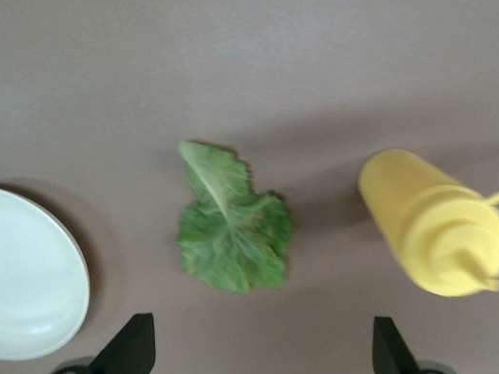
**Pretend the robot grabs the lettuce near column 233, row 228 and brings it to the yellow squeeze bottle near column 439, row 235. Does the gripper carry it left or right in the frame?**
right

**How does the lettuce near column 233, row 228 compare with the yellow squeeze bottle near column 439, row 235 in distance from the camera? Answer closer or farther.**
farther

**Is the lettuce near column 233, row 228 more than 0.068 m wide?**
Yep

